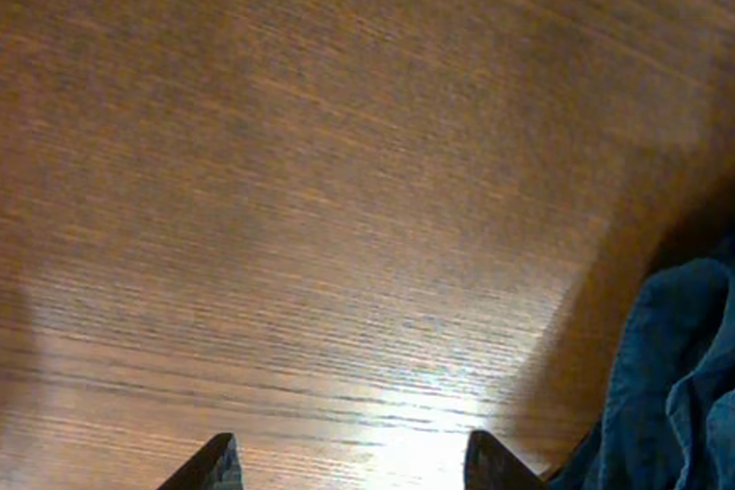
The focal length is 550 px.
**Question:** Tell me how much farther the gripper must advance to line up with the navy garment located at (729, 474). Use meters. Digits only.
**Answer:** 0.082

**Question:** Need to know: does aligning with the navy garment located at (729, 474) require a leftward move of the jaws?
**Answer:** no

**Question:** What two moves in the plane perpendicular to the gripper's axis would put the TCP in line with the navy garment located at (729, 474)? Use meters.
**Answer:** right by 0.144 / down by 0.092

